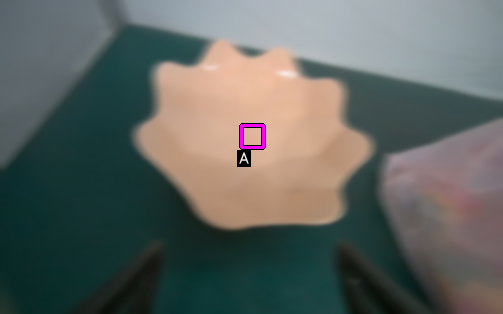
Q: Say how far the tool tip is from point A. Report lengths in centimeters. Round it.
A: 17
